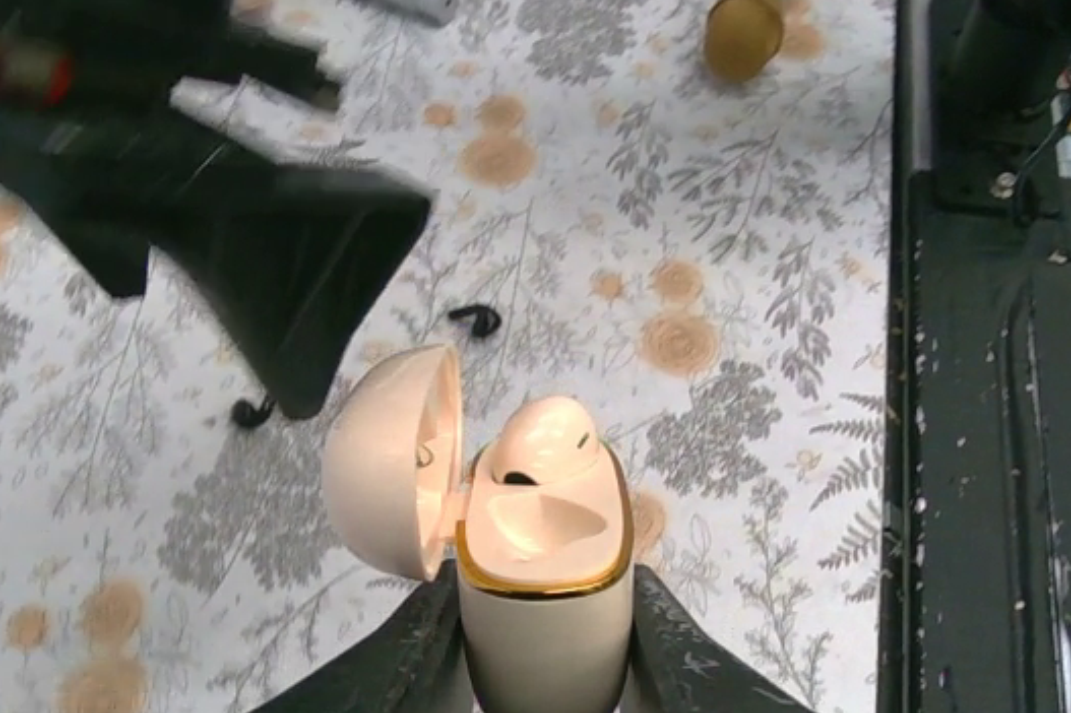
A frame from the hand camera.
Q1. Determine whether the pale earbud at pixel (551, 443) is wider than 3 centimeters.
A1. No.

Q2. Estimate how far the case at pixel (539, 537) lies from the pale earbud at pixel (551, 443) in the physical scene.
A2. 2.0 centimeters.

